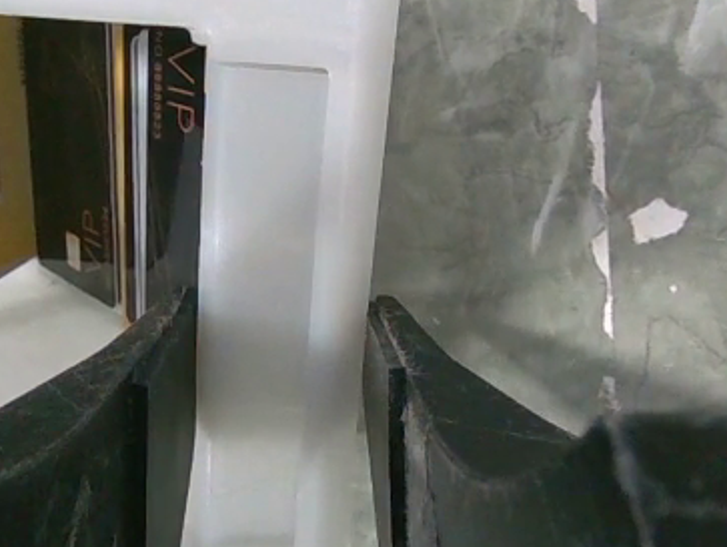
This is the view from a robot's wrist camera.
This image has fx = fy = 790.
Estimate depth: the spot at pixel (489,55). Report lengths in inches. 5.5 in, roughly.
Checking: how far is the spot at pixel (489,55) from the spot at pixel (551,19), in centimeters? ~1.3 cm
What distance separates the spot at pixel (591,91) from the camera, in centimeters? The camera is 12.9 cm from the spot at pixel (591,91).
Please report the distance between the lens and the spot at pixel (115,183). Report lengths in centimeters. Estimated at 19.5 cm.
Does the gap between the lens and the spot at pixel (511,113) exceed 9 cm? yep
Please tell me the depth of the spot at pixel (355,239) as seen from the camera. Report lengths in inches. Its depth is about 5.1 in.
